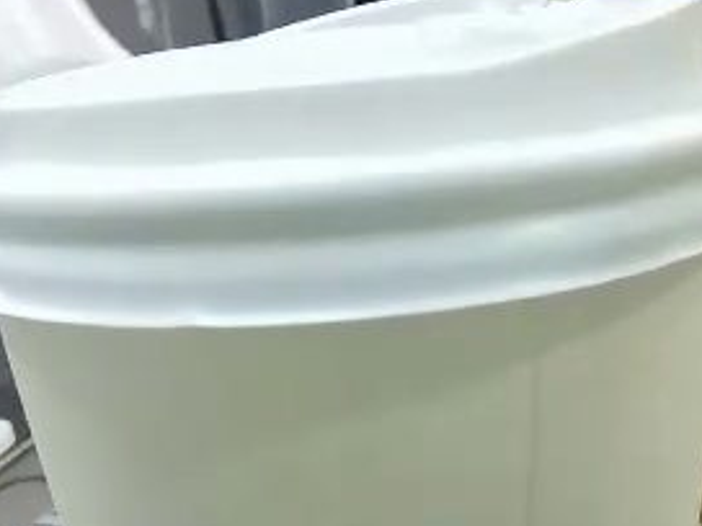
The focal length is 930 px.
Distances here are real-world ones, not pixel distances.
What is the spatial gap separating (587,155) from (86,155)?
0.118ft

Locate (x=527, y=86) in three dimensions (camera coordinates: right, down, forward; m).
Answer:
(0.012, -0.012, 0.062)

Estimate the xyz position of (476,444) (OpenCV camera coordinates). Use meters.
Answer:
(0.009, 0.013, 0.067)

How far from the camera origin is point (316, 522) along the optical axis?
6.9 cm

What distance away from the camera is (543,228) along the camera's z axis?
0.06 meters

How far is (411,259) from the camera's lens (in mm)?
61

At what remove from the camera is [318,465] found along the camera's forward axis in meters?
0.07

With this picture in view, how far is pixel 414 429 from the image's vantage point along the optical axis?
0.07 meters

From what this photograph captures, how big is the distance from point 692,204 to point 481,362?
2.0 centimetres

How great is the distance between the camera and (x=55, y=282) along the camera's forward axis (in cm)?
6.6

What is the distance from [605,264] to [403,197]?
15mm

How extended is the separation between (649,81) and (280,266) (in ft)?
0.10

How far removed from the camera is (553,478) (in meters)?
0.07

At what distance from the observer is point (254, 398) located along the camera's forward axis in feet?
0.21

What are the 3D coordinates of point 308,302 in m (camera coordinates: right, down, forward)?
(-0.003, 0.003, 0.062)

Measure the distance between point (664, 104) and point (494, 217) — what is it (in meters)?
0.02

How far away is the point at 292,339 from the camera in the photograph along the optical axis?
0.205 ft
